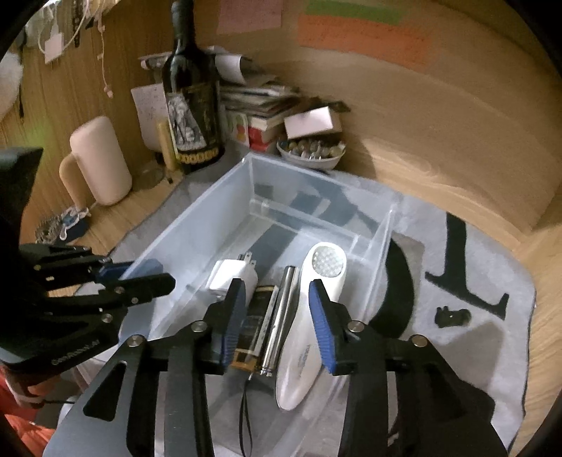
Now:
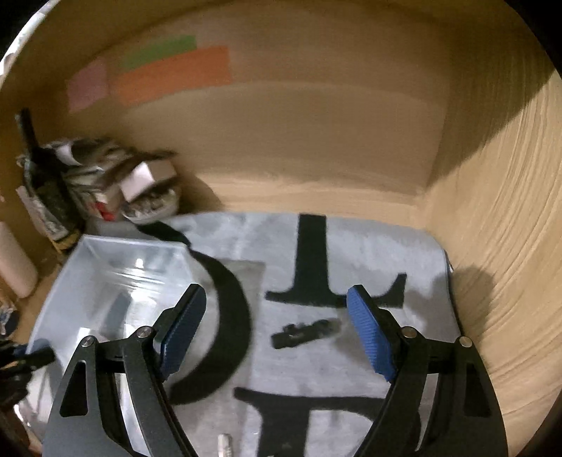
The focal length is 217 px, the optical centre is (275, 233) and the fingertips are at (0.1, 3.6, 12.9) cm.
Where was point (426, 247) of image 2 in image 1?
[525, 279]
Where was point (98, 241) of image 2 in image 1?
[271, 164]
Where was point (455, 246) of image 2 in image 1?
[542, 287]
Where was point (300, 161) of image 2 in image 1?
[458, 166]
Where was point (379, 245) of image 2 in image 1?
[499, 263]
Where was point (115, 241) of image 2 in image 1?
[298, 170]
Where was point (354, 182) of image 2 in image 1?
[487, 201]
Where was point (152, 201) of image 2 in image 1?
[322, 147]
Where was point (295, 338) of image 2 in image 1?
[446, 320]
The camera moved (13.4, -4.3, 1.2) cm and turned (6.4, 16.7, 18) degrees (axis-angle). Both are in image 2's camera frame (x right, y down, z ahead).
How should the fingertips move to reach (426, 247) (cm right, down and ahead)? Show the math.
Same point in image 1: (525, 279)
Lens distortion: too large to triangulate
Depth: about 24.6 cm
Right of the camera: about 21.0 cm
Down from the camera: about 1.9 cm
Offset = (right, down, depth) - fingertips = (21.0, 1.9, 24.6) - (0.1, 3.6, 12.9) = (20.9, -1.7, 11.7) cm
Between the fingers? no
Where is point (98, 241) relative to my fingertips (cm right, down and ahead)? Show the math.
Same point in image 1: (271, 164)
Lens distortion: too large to triangulate
Depth: about 20.0 cm
Right of the camera: about -21.6 cm
Down from the camera: about 0.9 cm
Offset = (right, down, depth) - fingertips = (-21.6, 0.9, 20.0) - (0.1, 3.6, 12.9) = (-21.7, -2.7, 7.1) cm
Between the fingers? no
